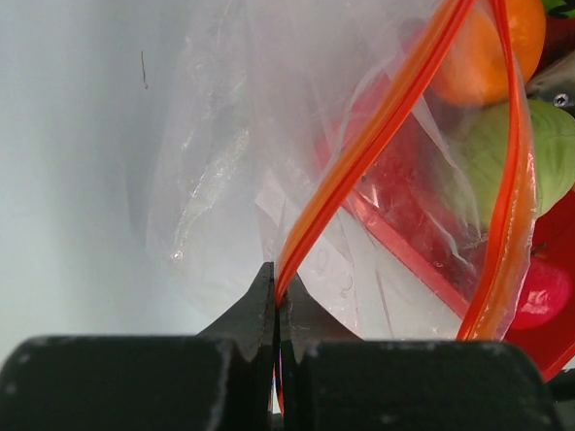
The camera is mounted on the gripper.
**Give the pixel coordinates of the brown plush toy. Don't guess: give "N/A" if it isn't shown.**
N/A

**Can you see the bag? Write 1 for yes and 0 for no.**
1

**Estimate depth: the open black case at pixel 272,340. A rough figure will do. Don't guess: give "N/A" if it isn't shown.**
N/A

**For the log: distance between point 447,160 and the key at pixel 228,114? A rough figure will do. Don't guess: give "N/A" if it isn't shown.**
N/A

